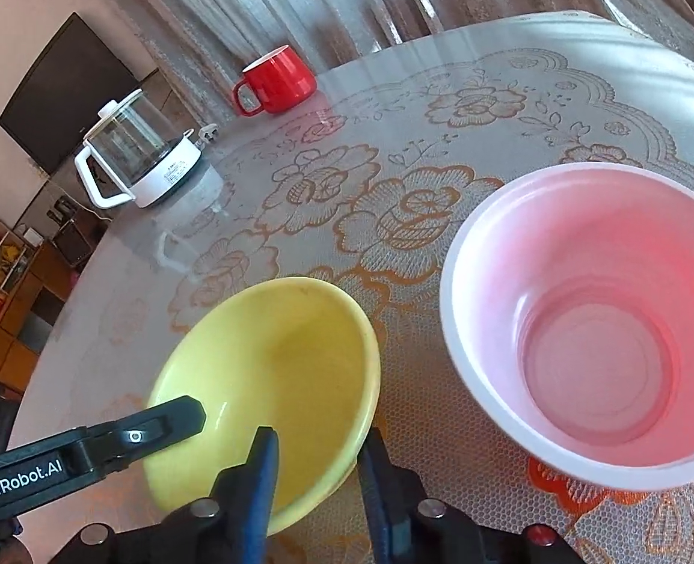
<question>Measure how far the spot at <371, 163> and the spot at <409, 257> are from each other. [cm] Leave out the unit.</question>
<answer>12.0</answer>
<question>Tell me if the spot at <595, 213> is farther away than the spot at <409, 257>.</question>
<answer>no</answer>
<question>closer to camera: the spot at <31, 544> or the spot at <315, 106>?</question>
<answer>spot at <31, 544></answer>
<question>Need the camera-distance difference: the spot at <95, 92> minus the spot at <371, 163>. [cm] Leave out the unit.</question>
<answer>118.4</answer>
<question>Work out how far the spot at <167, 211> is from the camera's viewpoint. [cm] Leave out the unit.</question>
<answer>46.2</answer>
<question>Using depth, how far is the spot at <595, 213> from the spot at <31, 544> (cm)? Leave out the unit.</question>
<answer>46.6</answer>
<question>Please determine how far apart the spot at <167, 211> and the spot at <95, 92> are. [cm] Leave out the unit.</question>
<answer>176.5</answer>
